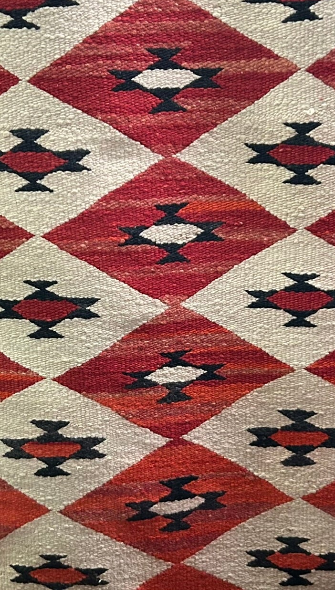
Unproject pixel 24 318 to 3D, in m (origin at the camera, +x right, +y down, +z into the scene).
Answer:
(-0.21, 0.03, 1.04)

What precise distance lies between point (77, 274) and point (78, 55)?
30 cm

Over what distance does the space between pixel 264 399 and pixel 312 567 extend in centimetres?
30

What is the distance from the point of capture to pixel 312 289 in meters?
1.06

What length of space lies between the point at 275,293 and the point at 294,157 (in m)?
0.20

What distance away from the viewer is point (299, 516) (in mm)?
1152

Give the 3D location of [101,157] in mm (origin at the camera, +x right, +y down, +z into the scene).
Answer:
(-91, -190, 990)

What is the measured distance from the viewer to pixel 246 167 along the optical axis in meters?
1.01

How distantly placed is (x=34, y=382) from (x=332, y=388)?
45 centimetres

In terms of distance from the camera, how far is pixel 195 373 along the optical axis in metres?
1.08

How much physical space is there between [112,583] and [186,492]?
19 cm

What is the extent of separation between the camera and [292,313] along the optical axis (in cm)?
107

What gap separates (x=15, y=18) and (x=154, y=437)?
24.8 inches

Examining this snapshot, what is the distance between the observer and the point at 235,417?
1107 millimetres

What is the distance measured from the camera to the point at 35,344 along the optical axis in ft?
3.44

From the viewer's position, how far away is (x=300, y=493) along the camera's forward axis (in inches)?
45.0

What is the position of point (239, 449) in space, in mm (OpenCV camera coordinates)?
(112, 240, 1120)

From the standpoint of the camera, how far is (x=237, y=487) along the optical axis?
1134 millimetres
